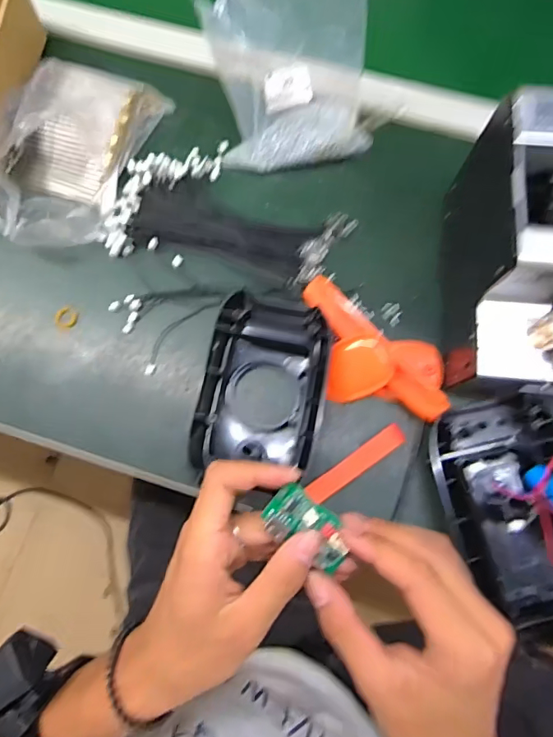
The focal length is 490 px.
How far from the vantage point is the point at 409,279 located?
436 mm

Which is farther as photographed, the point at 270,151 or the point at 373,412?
the point at 270,151

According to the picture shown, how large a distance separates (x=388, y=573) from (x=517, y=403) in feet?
0.646

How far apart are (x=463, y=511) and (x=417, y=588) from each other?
0.423 ft

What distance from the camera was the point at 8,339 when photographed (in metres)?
0.430

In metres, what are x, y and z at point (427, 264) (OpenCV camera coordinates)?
(0.134, -0.092, 0.434)

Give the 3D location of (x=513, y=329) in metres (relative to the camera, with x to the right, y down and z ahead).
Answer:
(0.169, -0.029, 0.351)

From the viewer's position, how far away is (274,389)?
0.420m

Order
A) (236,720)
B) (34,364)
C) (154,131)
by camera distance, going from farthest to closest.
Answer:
(154,131), (34,364), (236,720)

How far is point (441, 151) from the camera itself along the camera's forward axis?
17.73 inches

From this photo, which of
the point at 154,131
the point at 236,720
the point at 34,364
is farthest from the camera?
the point at 154,131

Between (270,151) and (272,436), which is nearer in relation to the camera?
(272,436)

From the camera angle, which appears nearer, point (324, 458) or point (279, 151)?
point (324, 458)

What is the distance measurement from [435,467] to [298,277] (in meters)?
0.196

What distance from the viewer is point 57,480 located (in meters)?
1.138

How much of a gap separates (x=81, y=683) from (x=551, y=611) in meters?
0.330

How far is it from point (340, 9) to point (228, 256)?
0.708ft

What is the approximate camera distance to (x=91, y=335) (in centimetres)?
43.2

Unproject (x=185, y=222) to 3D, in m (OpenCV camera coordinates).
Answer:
(-0.084, -0.136, 0.451)

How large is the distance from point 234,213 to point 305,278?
0.093m

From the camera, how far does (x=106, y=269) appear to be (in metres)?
0.440

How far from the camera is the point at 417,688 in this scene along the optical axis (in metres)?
0.266

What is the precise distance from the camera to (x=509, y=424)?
0.398 m
